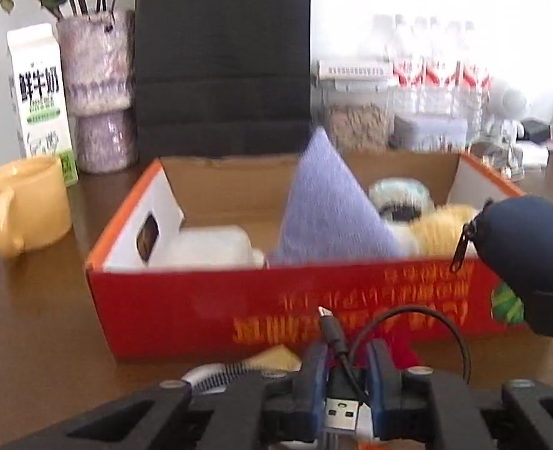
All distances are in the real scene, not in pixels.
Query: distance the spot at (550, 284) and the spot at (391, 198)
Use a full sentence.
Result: The real-world distance between the spot at (550, 284) and the spot at (391, 198) is approximately 23.4 cm.
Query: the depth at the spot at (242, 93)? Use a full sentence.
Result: From the look of it, the spot at (242, 93) is 64.2 cm from the camera.
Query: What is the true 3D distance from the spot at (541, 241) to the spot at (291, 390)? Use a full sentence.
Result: A string stretched from the spot at (541, 241) to the spot at (291, 390) would measure 13.4 cm.
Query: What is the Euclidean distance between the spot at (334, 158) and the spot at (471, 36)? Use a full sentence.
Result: From the spot at (334, 158) to the spot at (471, 36) it is 54.5 cm.
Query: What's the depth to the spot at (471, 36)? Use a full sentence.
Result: The camera is separated from the spot at (471, 36) by 70.0 cm.
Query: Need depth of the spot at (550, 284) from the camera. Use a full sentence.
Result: The distance from the camera to the spot at (550, 284) is 16.6 cm.
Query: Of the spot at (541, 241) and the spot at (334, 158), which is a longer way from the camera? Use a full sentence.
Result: Of the spot at (541, 241) and the spot at (334, 158), the more distant from the viewpoint is the spot at (334, 158).
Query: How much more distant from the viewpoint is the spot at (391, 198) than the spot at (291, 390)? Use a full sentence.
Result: Seen from the camera, the spot at (391, 198) lies further off than the spot at (291, 390) by about 29.4 cm.
